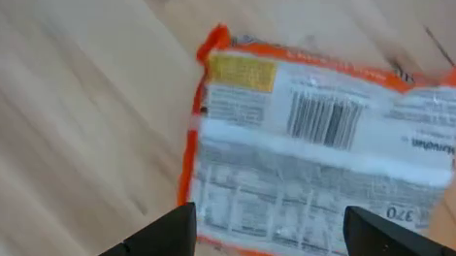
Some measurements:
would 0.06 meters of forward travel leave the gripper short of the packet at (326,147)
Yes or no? No
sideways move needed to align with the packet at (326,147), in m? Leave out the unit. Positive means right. 0.027
